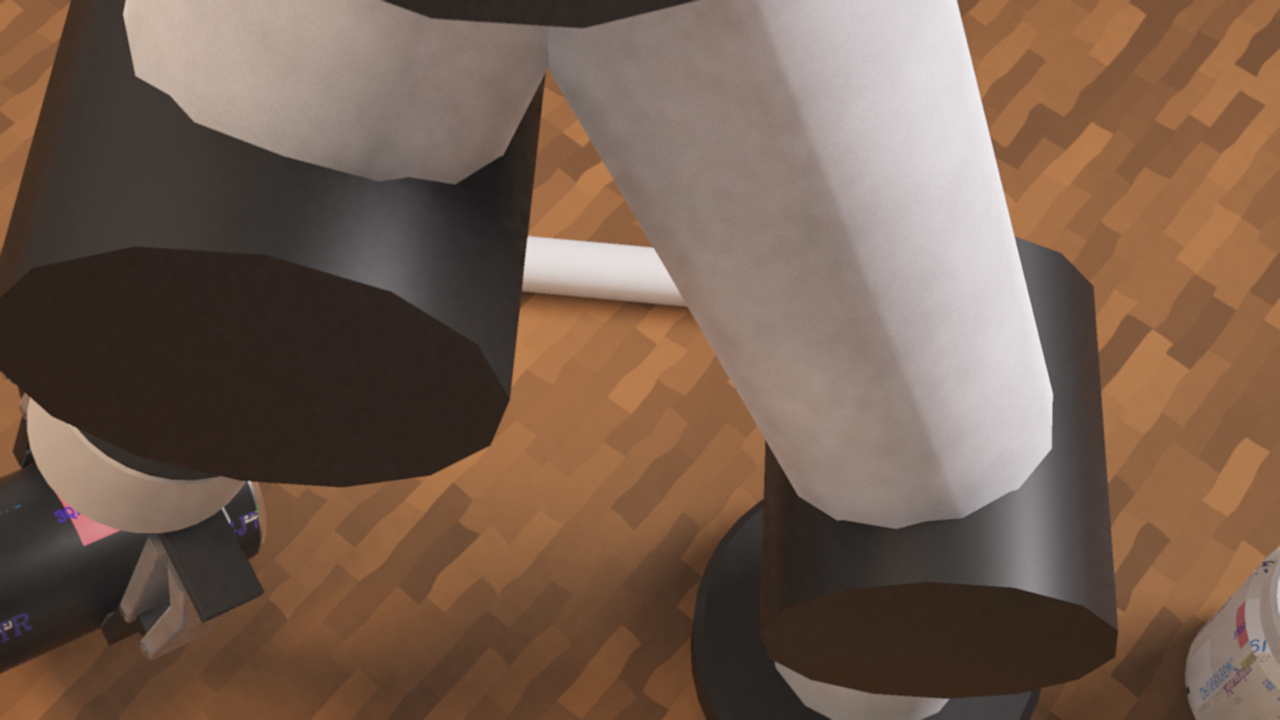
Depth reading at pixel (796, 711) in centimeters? about 66.1cm
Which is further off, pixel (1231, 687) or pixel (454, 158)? pixel (1231, 687)
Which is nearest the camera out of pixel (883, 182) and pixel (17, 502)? pixel (883, 182)
